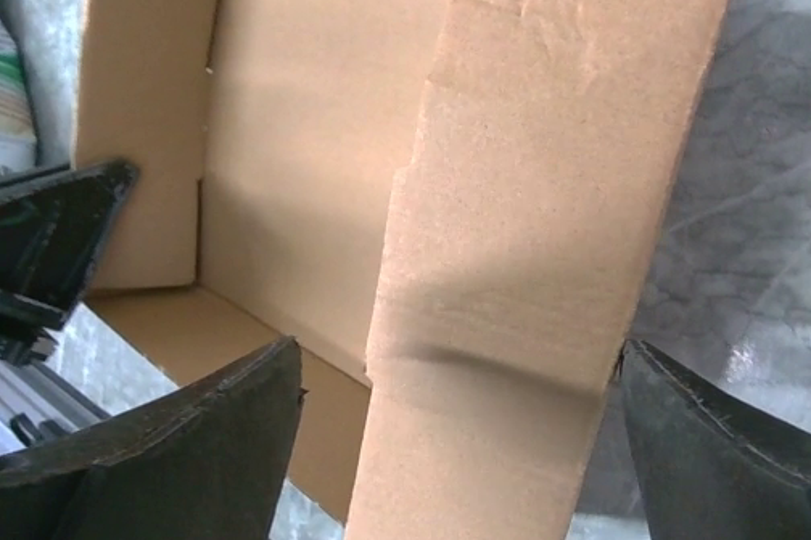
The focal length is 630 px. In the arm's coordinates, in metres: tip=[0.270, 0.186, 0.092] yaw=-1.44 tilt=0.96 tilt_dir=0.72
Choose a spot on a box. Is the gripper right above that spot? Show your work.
Box: pixel (267, 31)
Where the gripper would land: (474, 350)
Gap right in the image ≈ -0.185 m
Gap up in the image ≈ 0.117 m
Image right, in the arm's axes = (cos(yaw), sin(yaw)) = (cos(-1.44), sin(-1.44)) = (0.130, -0.991)
Image up, in the arm's axes = (-sin(yaw), cos(yaw)) = (0.991, 0.130)
Move = gap right × image right + gap up × image up = -0.185 × (0.130, -0.991) + 0.117 × (0.991, 0.130) = (0.092, 0.199) m
Goal = tip + move = (0.270, 0.186) + (0.092, 0.199) = (0.362, 0.385) m
Distance to move = √(0.092² + 0.199²) = 0.219 m
Lined up (within 0.02 m)? 0.219 ≥ 0.02, so no
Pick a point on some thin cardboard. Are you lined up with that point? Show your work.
Thin cardboard: pixel (256, 79)
Where the gripper would land: (474, 350)
Gap right in the image ≈ -0.195 m
Gap up in the image ≈ 0.095 m
Image right, in the arm's axes = (cos(yaw), sin(yaw)) = (cos(-1.44), sin(-1.44)) = (0.130, -0.991)
Image up, in the arm's axes = (-sin(yaw), cos(yaw)) = (0.991, 0.130)
Move = gap right × image right + gap up × image up = -0.195 × (0.130, -0.991) + 0.095 × (0.991, 0.130) = (0.069, 0.206) m
Goal = tip + move = (0.270, 0.186) + (0.069, 0.206) = (0.339, 0.392) m
Distance to move = √(0.069² + 0.206²) = 0.217 m
Lined up (within 0.02 m)? 0.217 ≥ 0.02, so no
